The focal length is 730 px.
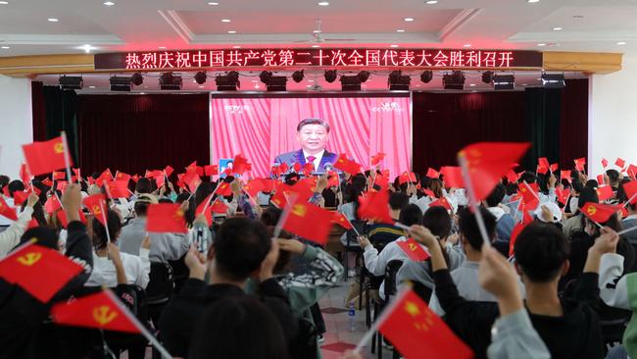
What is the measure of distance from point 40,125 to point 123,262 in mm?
9579

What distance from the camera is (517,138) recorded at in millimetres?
16016

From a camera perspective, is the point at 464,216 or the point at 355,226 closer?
the point at 464,216

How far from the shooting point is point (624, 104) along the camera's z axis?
1223 centimetres

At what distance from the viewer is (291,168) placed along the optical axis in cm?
1410

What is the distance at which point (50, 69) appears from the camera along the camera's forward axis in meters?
11.3

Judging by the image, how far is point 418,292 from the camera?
3.56 m

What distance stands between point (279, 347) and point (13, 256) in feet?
3.55

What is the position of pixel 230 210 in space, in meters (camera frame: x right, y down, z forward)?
(-0.78, 0.27, 6.54)

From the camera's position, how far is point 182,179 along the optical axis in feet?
26.2

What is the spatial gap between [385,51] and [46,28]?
15.4 feet

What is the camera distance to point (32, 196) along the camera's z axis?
4.11 m

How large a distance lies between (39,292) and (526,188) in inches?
149

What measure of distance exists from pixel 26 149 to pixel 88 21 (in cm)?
656

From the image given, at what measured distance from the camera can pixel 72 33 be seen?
10242 millimetres

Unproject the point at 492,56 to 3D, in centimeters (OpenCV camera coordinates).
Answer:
(258, -183, 1091)

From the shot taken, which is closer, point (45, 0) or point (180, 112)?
point (45, 0)

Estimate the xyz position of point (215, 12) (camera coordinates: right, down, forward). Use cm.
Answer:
(-129, -209, 917)

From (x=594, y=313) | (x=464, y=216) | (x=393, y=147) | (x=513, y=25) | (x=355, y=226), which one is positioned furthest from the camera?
(x=393, y=147)

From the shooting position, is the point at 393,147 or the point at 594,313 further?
the point at 393,147

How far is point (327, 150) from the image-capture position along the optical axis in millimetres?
14422

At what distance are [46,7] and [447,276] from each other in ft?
23.9

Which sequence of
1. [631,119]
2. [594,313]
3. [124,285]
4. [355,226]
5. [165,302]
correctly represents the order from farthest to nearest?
[631,119] → [355,226] → [165,302] → [124,285] → [594,313]
